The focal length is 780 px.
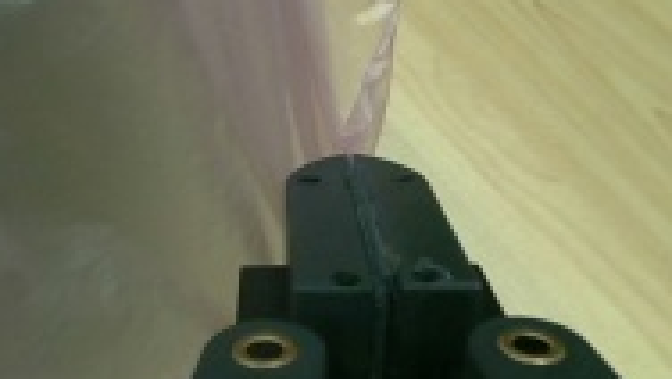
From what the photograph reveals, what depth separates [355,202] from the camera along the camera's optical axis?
105 mm

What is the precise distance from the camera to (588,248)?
0.288m

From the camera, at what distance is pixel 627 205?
0.299 meters

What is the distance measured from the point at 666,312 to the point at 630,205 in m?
0.044

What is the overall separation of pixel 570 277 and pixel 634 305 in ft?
0.075

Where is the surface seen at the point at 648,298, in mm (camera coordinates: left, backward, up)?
(-108, -278, -38)

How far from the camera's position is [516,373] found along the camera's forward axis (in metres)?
0.069

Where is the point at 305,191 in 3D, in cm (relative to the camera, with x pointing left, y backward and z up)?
(0.5, -11.1, 0.0)

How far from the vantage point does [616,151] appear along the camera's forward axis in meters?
0.314

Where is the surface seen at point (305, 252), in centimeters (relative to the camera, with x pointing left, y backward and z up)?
(0.4, -8.7, -0.7)

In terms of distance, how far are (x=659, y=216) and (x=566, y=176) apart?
3.6cm

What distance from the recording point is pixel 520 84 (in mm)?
331

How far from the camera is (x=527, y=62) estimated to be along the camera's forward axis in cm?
33.9

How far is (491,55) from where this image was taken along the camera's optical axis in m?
0.339

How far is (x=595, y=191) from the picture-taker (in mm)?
303

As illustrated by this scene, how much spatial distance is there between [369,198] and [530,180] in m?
0.209
